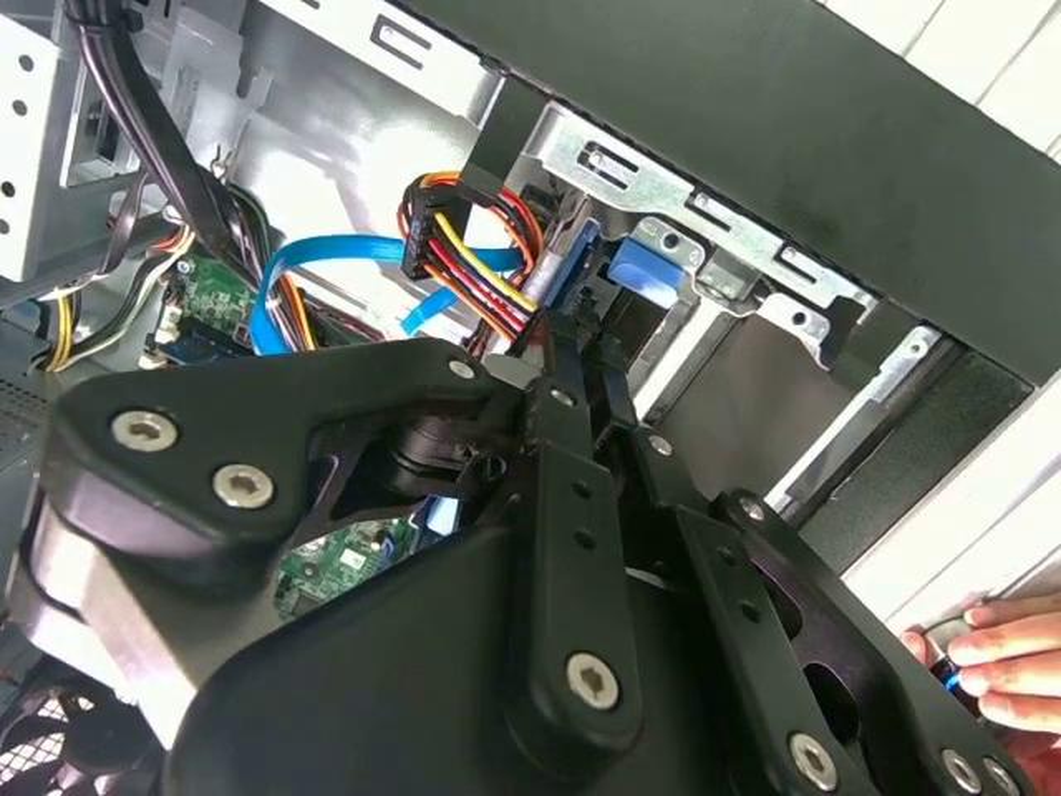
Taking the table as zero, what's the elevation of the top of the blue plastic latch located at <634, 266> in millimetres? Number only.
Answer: 167
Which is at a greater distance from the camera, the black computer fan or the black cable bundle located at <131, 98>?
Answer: black computer fan
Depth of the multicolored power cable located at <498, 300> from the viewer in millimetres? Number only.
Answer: 164
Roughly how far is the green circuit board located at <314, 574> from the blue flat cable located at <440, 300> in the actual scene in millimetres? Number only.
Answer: 225
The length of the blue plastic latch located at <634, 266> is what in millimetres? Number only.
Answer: 16
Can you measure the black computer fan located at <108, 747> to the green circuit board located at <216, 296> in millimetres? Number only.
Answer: 235
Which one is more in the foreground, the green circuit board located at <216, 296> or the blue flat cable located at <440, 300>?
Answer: blue flat cable
